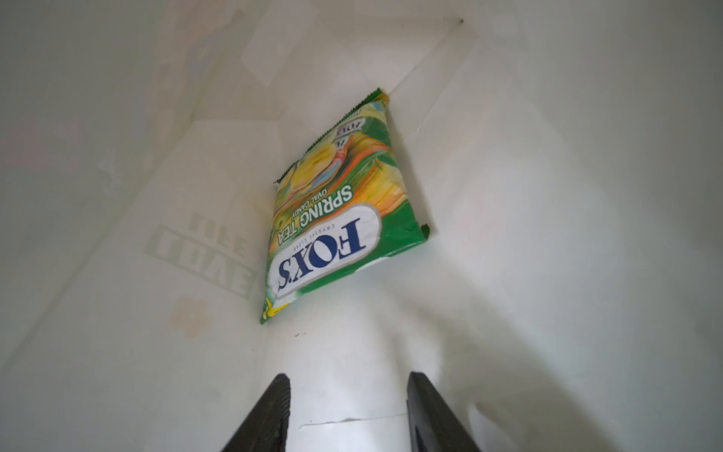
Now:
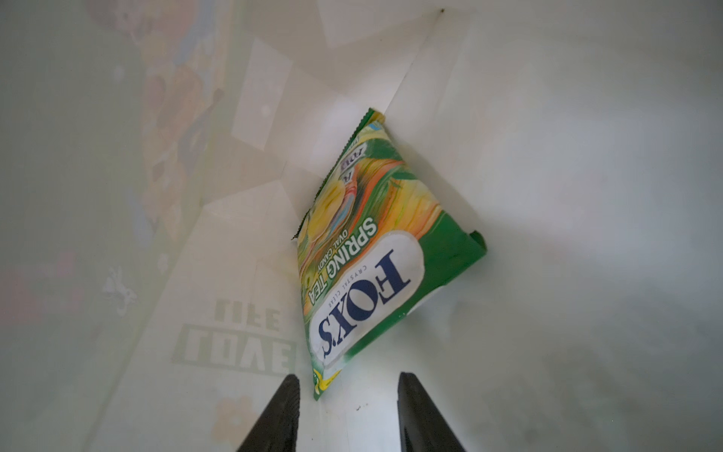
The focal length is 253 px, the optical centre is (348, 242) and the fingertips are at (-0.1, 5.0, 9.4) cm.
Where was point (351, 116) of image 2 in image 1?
[358, 86]
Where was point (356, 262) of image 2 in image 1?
[327, 219]
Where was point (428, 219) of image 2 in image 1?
[394, 202]
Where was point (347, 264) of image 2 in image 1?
[318, 218]
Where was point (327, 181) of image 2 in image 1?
[321, 140]
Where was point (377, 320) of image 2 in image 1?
[331, 270]
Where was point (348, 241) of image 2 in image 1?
[325, 200]
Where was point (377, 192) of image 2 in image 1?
[361, 166]
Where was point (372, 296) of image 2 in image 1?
[332, 251]
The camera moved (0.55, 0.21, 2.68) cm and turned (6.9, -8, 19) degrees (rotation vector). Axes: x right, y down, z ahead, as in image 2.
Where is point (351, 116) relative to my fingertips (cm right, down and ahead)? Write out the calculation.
Match in image 1: (358, 86)
Lens distortion: small
Corrected for the turn = (358, 86) rotated by (-6.9, 8, -19) degrees = (348, 124)
Disparity in y = 124 − 116 = 8 px, too small to triangulate
Depth by eye ≈ 20.6 cm
Right of the camera ≈ 0.2 cm
Down from the camera ≈ -9.7 cm
From the fingertips = (right, down, depth) − fingertips = (0.2, -9.7, 20.6) − (-0.1, 5.0, 9.4) = (0.3, -14.7, 11.2) cm
Is that point where the fingertips would close? no
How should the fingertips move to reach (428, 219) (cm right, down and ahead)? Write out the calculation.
Match in image 1: (394, 202)
Lens distortion: small
Corrected for the turn = (394, 202) rotated by (-6.9, 8, -19) degrees = (419, 213)
Disparity in x = 419 − 428 = -9 px, too small to triangulate
Depth by eye ≈ 12.0 cm
Right of the camera = (x − centre x) × depth / focal length = (428 − 348) × 12.0 / 253 = 3.8 cm
Down from the camera = (y − centre y) × depth / focal length = (219 − 242) × 12.0 / 253 = -1.1 cm
From the fingertips = (right, down, depth) − fingertips = (3.8, -1.1, 12.0) − (-0.1, 5.0, 9.4) = (3.9, -6.1, 2.6) cm
Is that point where the fingertips would close? no
